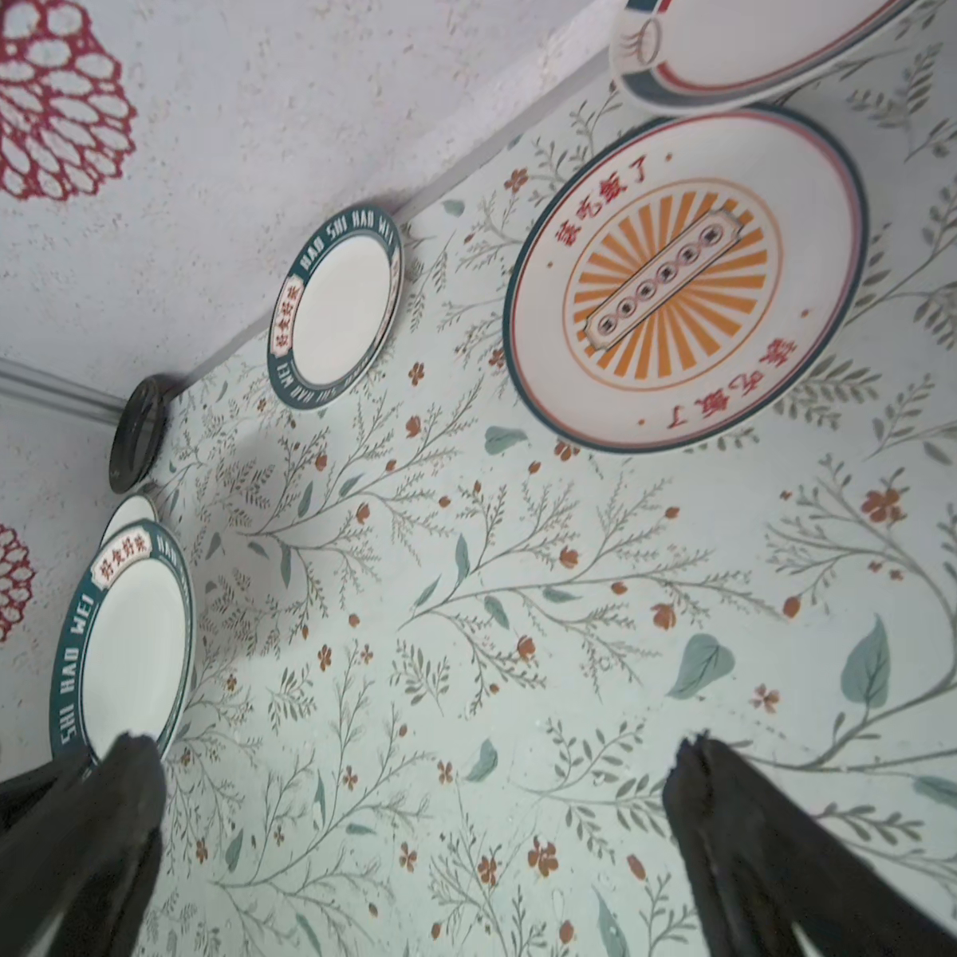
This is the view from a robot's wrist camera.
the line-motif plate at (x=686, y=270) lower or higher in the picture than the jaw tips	Higher
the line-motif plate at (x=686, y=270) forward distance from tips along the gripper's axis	23 cm
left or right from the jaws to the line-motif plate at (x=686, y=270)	Right
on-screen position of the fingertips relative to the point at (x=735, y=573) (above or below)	Below
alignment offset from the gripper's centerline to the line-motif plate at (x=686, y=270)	Right by 14 cm; up by 5 cm
